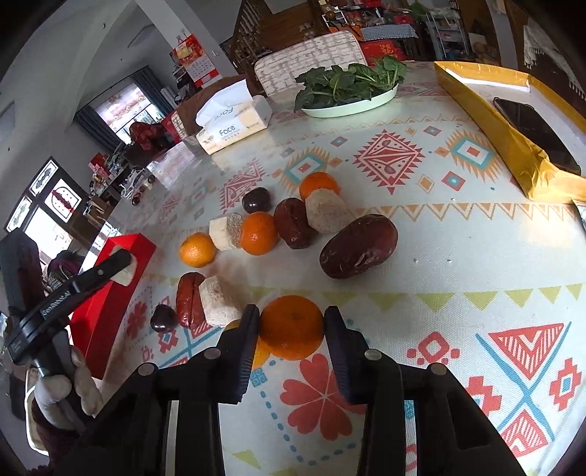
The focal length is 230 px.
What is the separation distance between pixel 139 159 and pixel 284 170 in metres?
3.797

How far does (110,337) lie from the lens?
22.8 centimetres

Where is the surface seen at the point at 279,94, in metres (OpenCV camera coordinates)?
(-0.027, -0.439, 0.511)

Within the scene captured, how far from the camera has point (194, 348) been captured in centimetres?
16.7

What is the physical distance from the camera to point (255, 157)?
309mm

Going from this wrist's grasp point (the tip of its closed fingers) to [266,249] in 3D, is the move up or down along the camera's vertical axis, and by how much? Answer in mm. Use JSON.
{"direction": "up", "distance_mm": 39}

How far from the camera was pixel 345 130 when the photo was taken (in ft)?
0.826

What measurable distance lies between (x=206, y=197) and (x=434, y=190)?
28.9 cm

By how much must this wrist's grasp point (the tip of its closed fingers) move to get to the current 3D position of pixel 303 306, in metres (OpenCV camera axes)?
(0.006, -0.010, -0.019)

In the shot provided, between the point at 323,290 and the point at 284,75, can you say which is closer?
the point at 323,290

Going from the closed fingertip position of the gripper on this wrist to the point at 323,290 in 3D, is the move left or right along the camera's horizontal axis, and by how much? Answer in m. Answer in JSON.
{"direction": "right", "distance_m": 0.021}

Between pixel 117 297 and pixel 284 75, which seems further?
pixel 284 75

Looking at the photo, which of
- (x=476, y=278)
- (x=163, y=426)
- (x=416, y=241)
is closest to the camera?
(x=163, y=426)

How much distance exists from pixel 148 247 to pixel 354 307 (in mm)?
302

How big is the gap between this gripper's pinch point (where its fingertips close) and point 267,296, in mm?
40

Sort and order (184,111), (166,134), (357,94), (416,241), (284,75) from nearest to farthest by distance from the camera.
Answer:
(416,241)
(357,94)
(284,75)
(184,111)
(166,134)

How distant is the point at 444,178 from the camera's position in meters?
0.149

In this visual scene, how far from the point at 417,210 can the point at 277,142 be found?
0.240m

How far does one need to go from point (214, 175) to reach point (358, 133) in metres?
0.233

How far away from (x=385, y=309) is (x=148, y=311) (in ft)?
0.823

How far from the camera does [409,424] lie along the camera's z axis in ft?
0.257

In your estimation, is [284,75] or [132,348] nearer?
[132,348]

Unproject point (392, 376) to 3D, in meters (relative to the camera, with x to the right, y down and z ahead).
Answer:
(0.034, 0.041, 0.060)

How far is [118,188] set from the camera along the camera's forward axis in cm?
325.5

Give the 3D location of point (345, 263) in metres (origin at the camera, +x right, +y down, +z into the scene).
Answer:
(0.032, 0.006, 0.127)

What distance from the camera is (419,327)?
106mm

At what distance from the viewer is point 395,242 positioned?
0.124 meters
